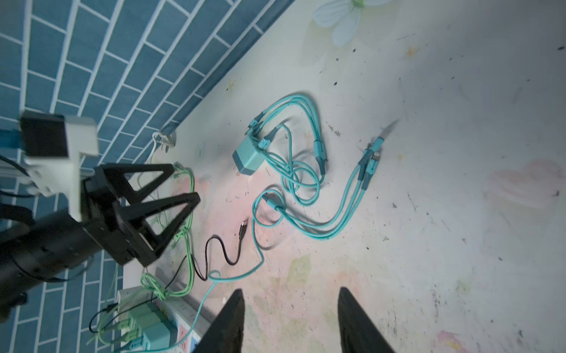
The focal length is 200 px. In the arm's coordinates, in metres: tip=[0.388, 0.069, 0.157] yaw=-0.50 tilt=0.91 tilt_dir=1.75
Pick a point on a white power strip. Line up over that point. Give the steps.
White power strip: pixel (177, 310)
Going straight down, the gripper lands at: (374, 260)
Error right in the image ≈ -0.357 m
Error up in the image ≈ -0.113 m
Image right, in the arm's axes = (cos(yaw), sin(yaw)) = (cos(-0.50), sin(-0.50)) = (0.878, -0.479)
Image up, in the arm's axes = (-sin(yaw), cos(yaw)) = (0.479, 0.878)
Move = error right · image right + error up · image up = -0.357 · (0.878, -0.479) + (-0.113) · (0.479, 0.878) = (-0.368, 0.072) m
Goal = tip + move = (0.388, 0.069) + (-0.368, 0.072) = (0.020, 0.141) m
Distance to move = √((-0.368)² + 0.072²) = 0.375 m
Lined up already (within 0.02 m)? 0.375 ≥ 0.02, so no
